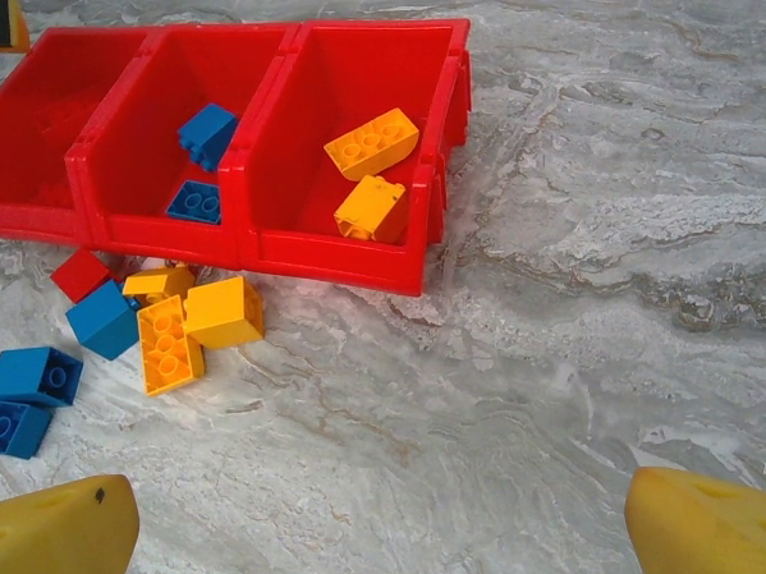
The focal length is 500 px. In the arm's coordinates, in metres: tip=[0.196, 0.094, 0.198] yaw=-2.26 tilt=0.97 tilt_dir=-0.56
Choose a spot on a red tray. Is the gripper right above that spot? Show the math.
Red tray: pixel (77, 160)
Going straight down, the gripper lands at: (453, 554)
Gap right in the image ≈ -0.221 m
Gap up in the image ≈ 0.235 m
Image right, in the arm's axes = (cos(yaw), sin(yaw)) = (cos(-2.26), sin(-2.26)) = (-0.636, -0.772)
Image up, in the arm's axes = (-sin(yaw), cos(yaw)) = (0.772, -0.636)
Move = gap right * image right + gap up * image up = -0.221 * (-0.636, -0.772) + 0.235 * (0.772, -0.636) = (0.322, 0.021) m
New position = tip + move = (0.196, 0.094) + (0.322, 0.021) = (0.518, 0.115) m
Length of the move = sqrt(0.322^2 + 0.021^2) = 0.323 m
Lined up (within 0.02 m)? 0.323 >= 0.02, so no
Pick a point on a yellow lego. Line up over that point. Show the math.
Yellow lego: pixel (384, 141)
Going straight down, the gripper lands at: (453, 554)
Gap right in the image ≈ -0.024 m
Gap up in the image ≈ 0.267 m
Image right, in the arm's axes = (cos(yaw), sin(yaw)) = (cos(-2.26), sin(-2.26)) = (-0.636, -0.772)
Image up, in the arm's axes = (-sin(yaw), cos(yaw)) = (0.772, -0.636)
Move = gap right * image right + gap up * image up = -0.024 * (-0.636, -0.772) + 0.267 * (0.772, -0.636) = (0.221, -0.151) m
New position = tip + move = (0.196, 0.094) + (0.221, -0.151) = (0.417, -0.057) m
Length of the move = sqrt(0.221^2 + (-0.151)^2) = 0.268 m
Lined up already (within 0.02 m)? 0.268 >= 0.02, so no
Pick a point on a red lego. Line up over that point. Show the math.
Red lego: pixel (83, 274)
Going straight down, the gripper lands at: (453, 554)
Gap right in the image ≈ -0.238 m
Gap up in the image ≈ 0.179 m
Image right, in the arm's axes = (cos(yaw), sin(yaw)) = (cos(-2.26), sin(-2.26)) = (-0.636, -0.772)
Image up, in the arm's axes = (-sin(yaw), cos(yaw)) = (0.772, -0.636)
Move = gap right * image right + gap up * image up = -0.238 * (-0.636, -0.772) + 0.179 * (0.772, -0.636) = (0.290, 0.070) m
New position = tip + move = (0.196, 0.094) + (0.290, 0.070) = (0.486, 0.164) m
Length of the move = sqrt(0.290^2 + 0.070^2) = 0.298 m
Lined up already (within 0.02 m)? 0.298 >= 0.02, so no
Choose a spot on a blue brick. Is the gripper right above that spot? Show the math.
Blue brick: pixel (37, 376)
Going straight down, the gripper lands at: (453, 554)
Gap right in the image ≈ -0.251 m
Gap up in the image ≈ 0.104 m
Image right, in the arm's axes = (cos(yaw), sin(yaw)) = (cos(-2.26), sin(-2.26)) = (-0.636, -0.772)
Image up, in the arm's axes = (-sin(yaw), cos(yaw)) = (0.772, -0.636)
Move = gap right * image right + gap up * image up = -0.251 * (-0.636, -0.772) + 0.104 * (0.772, -0.636) = (0.240, 0.128) m
New position = tip + move = (0.196, 0.094) + (0.240, 0.128) = (0.436, 0.222) m
Length of the move = sqrt(0.240^2 + 0.128^2) = 0.272 m
Lined up (within 0.02 m)? 0.272 >= 0.02, so no
